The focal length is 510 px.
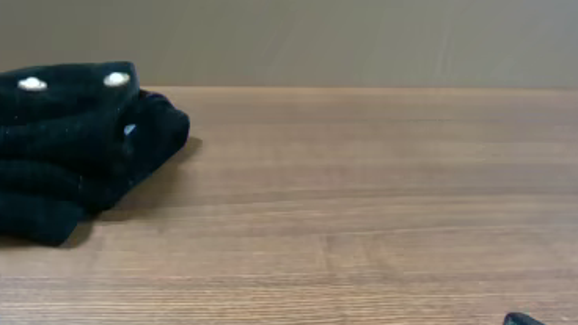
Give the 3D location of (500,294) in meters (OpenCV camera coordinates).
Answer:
(0.139, 0.087, 0.348)

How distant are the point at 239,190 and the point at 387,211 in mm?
122

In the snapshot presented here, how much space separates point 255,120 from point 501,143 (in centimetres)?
25.4

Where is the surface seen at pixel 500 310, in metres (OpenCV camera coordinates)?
(0.135, 0.095, 0.336)

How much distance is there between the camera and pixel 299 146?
49.8 centimetres

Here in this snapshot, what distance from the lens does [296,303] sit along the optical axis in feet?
1.07

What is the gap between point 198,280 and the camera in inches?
13.24

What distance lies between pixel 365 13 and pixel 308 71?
0.09m

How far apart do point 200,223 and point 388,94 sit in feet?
1.07

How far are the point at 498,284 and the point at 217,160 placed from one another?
0.818 feet

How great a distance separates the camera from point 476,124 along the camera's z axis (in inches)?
22.26

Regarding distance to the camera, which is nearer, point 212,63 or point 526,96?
point 212,63

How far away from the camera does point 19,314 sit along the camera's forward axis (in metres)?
0.30

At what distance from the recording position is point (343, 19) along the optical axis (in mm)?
588

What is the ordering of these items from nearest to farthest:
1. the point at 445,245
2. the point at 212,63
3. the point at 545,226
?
the point at 445,245 → the point at 545,226 → the point at 212,63

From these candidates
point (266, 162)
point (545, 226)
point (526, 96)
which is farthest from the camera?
point (526, 96)

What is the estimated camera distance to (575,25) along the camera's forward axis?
0.63m

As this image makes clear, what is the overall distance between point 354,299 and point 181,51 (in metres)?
0.37

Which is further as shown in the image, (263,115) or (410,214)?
(263,115)

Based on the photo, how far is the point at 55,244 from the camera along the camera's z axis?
0.35m

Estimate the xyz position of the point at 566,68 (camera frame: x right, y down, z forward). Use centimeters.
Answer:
(34.5, -11.8, 65.7)

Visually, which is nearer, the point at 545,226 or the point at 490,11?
the point at 545,226

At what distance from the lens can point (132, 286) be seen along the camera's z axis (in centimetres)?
32.6
